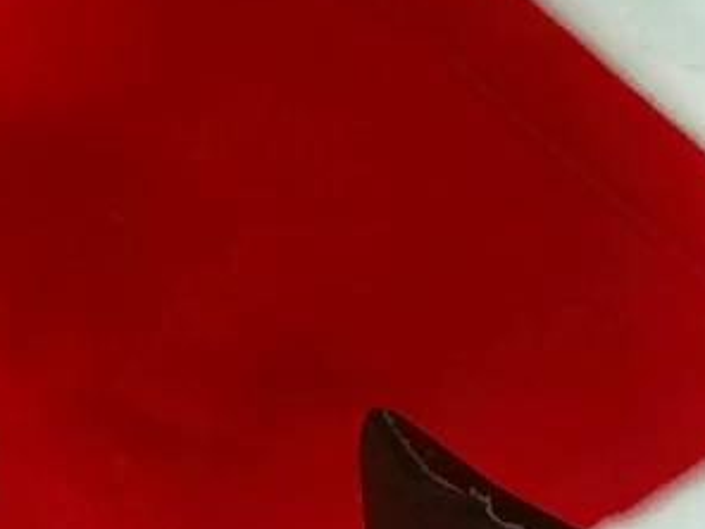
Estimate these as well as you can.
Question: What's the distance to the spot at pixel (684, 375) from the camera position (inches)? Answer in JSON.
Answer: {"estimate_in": 6.4}

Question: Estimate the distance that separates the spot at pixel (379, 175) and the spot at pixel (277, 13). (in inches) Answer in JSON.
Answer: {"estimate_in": 1.1}

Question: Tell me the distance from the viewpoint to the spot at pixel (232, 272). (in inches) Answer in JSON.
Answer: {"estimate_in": 5.7}

